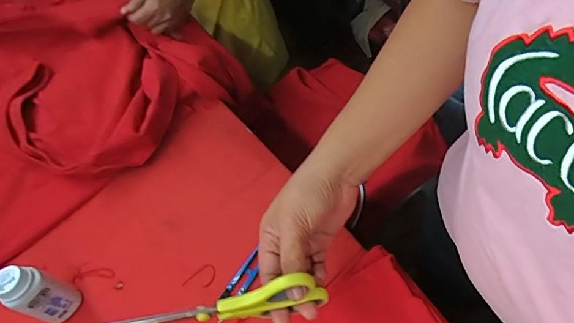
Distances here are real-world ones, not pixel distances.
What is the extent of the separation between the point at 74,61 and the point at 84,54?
0.063 ft

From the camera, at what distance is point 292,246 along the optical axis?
1.254 ft

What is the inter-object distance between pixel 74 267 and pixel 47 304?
77mm

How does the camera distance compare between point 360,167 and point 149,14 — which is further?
point 149,14

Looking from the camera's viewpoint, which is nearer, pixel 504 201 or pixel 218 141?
pixel 504 201

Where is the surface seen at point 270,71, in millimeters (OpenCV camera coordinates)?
(-36, -227, 1098)

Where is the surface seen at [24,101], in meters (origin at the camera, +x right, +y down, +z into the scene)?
(-0.397, -0.094, 0.727)

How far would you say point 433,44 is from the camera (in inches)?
15.28

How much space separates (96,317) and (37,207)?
197mm

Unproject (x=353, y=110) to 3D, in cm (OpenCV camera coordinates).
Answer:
(6.5, -5.0, 41.2)

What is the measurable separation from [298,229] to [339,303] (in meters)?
0.155

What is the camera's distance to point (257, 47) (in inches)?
40.46

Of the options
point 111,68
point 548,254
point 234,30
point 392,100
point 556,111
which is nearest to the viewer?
point 556,111

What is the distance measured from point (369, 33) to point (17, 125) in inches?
53.18

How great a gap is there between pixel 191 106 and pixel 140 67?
11.2 centimetres

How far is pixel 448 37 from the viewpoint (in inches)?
15.17

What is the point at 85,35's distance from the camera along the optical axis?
0.775 meters

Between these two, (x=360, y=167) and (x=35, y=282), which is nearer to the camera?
(x=360, y=167)

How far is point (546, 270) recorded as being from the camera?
0.257 metres

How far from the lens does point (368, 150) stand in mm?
412

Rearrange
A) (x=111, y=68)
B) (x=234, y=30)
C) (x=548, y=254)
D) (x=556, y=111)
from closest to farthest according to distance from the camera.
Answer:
1. (x=556, y=111)
2. (x=548, y=254)
3. (x=111, y=68)
4. (x=234, y=30)

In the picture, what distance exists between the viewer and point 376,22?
5.689 feet

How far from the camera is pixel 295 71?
0.938 m
